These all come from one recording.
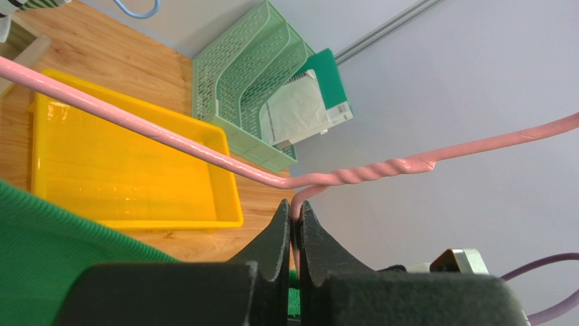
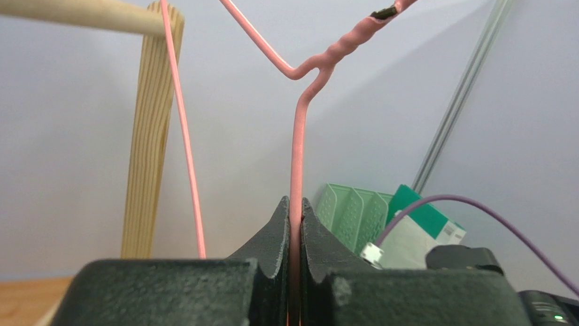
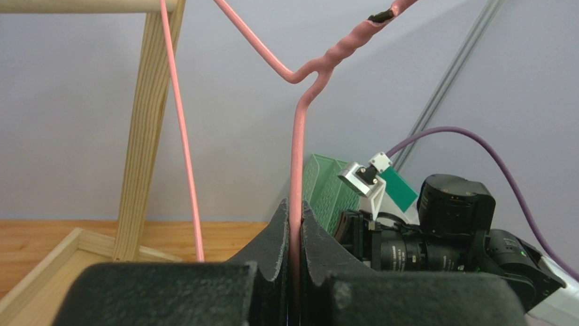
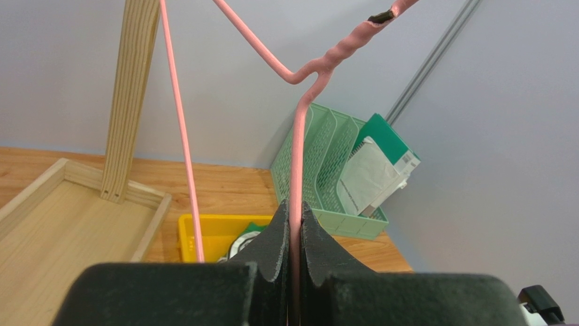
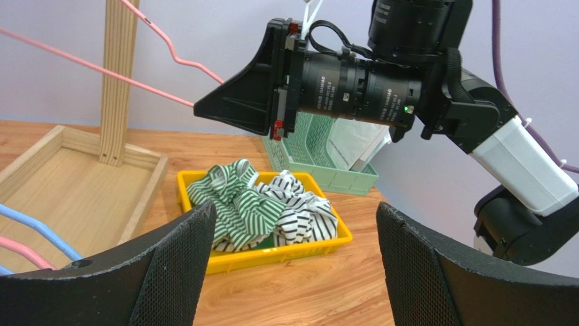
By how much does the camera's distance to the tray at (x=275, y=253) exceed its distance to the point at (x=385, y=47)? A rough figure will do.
14 in
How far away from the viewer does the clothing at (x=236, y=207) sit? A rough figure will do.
24 in
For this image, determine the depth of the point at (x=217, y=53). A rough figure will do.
33 in
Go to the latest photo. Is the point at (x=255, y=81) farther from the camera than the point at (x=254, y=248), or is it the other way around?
The point at (x=254, y=248)
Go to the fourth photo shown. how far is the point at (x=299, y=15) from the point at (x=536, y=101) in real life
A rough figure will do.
25 in
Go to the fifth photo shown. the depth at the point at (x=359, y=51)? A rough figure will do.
11 in
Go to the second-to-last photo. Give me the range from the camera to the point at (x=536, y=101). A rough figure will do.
30 in
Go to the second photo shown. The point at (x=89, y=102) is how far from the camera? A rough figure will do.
22 in
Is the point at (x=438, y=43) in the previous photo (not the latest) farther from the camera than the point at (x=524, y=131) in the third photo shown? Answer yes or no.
Yes
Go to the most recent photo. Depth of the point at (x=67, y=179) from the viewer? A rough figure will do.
25 in
